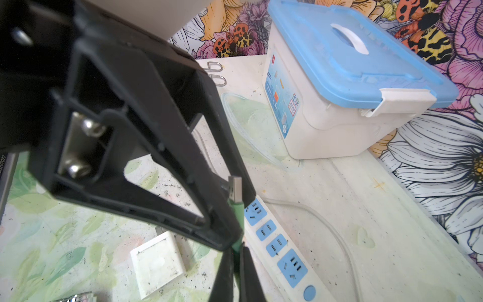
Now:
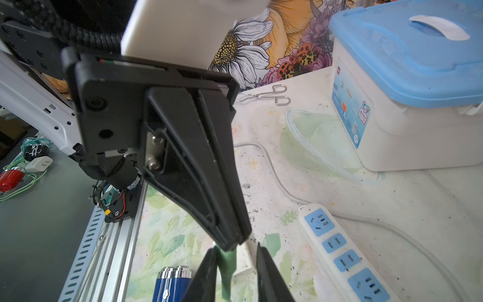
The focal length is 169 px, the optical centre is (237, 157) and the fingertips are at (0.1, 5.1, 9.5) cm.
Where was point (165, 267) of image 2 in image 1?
[52, 300]
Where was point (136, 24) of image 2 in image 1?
out of view
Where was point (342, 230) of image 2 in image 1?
[272, 217]
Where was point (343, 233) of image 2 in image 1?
[274, 219]
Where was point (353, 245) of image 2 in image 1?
[281, 229]
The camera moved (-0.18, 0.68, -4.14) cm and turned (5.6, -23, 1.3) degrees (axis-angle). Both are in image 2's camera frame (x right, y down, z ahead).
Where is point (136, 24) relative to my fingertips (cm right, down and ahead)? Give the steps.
Same point in image 1: out of view, so can't triangulate
Estimated depth: about 8.4 cm
Right of the camera: about -5.0 cm
Down from the camera: about -6.2 cm
From the fingertips = (right, down, depth) - fingertips = (-5.0, -6.2, 8.4) - (0.1, 5.1, 9.5) = (-5.1, -11.3, -1.1) cm
Between the fingers? no
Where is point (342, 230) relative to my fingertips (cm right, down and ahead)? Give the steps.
Same point in image 1: (272, 217)
Lens distortion: small
Corrected for the turn = (272, 217) rotated by (-5.6, 23, -1.3) degrees = (360, 249)
Shift in y = 249 - 230 = 19 px
Pixels from centre = 249 - 157 = 92 px
Depth = (focal length * move down - pixels from centre * move ahead) / shift = (169 * 0.68 - 92 * (-4.14)) / 19 = (114.92 - (-380.88)) / 19 = 495.8 / 19 = 26.1 cm
Right of the camera: about 16.3 cm
Down from the camera: about 10.5 cm
From the fingertips = (right, down, depth) - fingertips = (16.3, 10.5, 26.1) - (0.1, 5.1, 9.5) = (16.2, 5.4, 16.6) cm
Between the fingers? no
